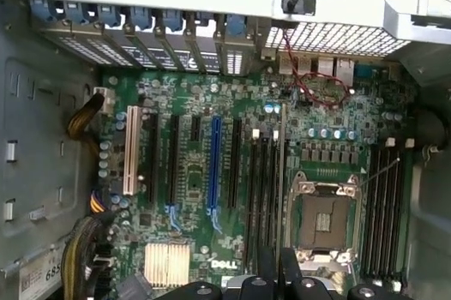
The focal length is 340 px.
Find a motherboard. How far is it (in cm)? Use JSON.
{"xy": [223, 167], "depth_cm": 34.6}
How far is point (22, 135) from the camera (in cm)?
22.7
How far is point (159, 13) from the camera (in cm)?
20.9
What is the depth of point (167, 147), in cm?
34.2
